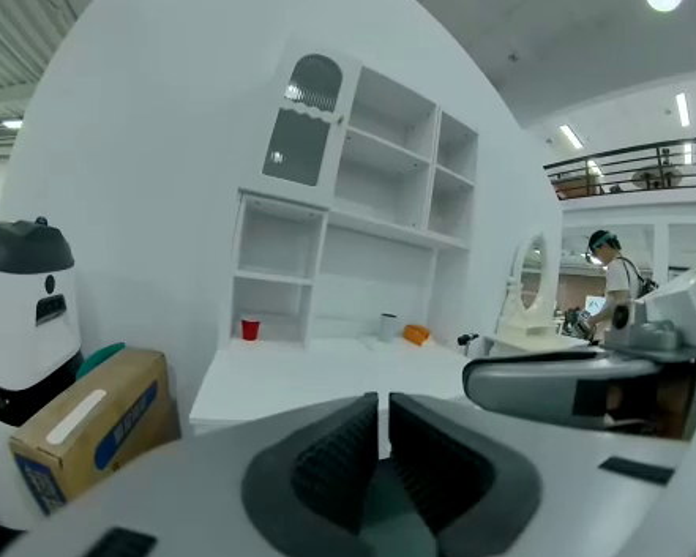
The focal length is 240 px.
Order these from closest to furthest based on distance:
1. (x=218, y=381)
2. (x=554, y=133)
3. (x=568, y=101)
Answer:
(x=218, y=381)
(x=568, y=101)
(x=554, y=133)

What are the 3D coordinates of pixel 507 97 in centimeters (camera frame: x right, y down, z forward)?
(305.9, -366.3, 339.1)

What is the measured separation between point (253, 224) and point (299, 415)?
3.127 ft

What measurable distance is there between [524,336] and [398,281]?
1.13 meters

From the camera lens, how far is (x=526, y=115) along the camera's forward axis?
3.15 metres

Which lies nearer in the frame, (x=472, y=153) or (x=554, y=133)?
(x=472, y=153)

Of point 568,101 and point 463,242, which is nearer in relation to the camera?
point 463,242

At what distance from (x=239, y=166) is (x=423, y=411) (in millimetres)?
1065

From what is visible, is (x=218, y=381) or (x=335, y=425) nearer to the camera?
(x=335, y=425)

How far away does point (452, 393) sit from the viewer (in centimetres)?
62.7

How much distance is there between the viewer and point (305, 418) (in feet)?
0.27

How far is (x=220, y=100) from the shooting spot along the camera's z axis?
2.723 ft

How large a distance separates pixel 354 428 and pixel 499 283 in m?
1.75

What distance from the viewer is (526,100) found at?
10.090 ft

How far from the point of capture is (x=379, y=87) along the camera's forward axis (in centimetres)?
86.7

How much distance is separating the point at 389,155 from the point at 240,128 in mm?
635

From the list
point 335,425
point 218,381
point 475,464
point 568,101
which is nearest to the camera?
point 475,464

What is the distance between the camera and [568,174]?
3106mm

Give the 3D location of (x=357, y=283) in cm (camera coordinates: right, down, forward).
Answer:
(4.3, 2.2, 111.1)

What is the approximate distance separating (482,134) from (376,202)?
684 millimetres

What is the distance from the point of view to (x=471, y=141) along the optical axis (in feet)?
3.39

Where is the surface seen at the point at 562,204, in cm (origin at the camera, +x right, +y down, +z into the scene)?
(371.4, -131.9, 308.2)

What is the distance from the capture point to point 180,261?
854mm
